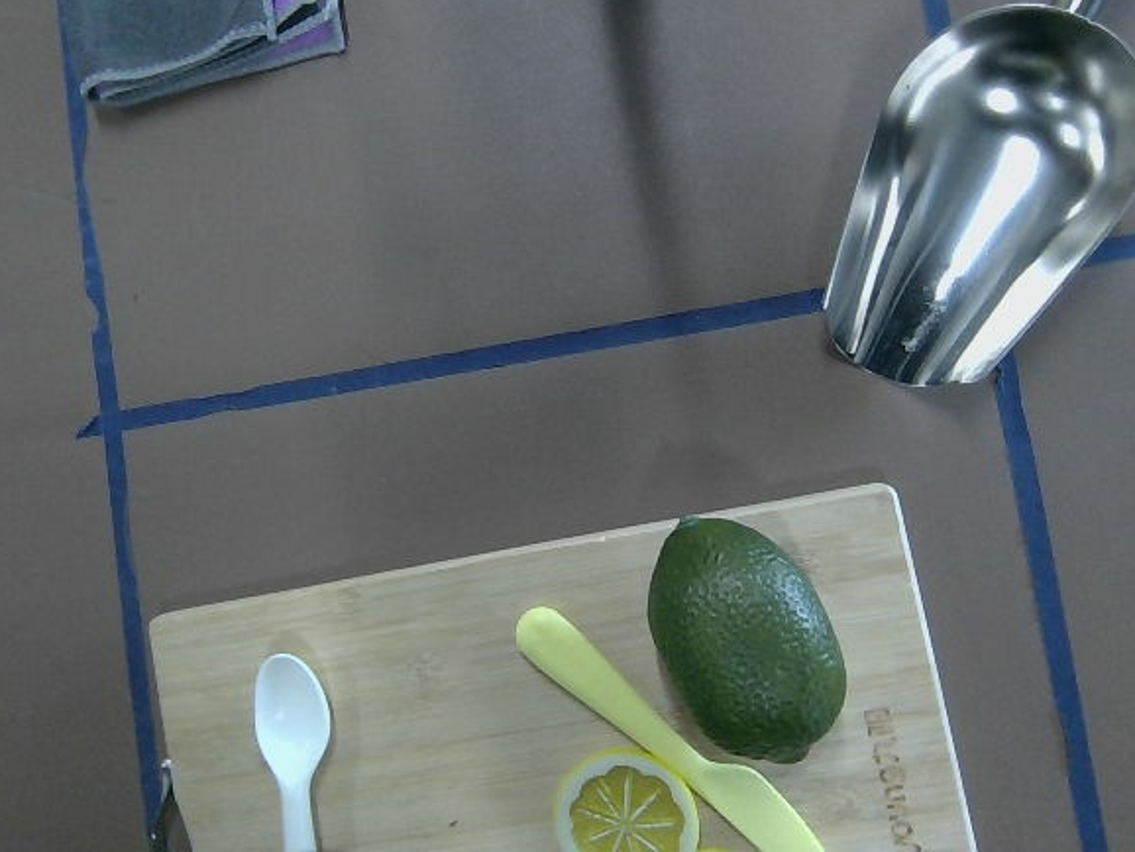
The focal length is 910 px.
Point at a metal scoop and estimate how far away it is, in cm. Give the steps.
Pixel: (1010, 150)
Opposite edges: (915, 61), (1110, 226)
Span in pixels = sqrt((1110 - 915)^2 + (226 - 61)^2) = 255 px
Physical span ≈ 9.7 cm
Depth = focal length * physical span / span in pixels = 910 * 9.7 / 255 = 34.6 cm
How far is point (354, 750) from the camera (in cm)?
39.3
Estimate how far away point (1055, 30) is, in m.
0.338
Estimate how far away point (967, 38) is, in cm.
34.7
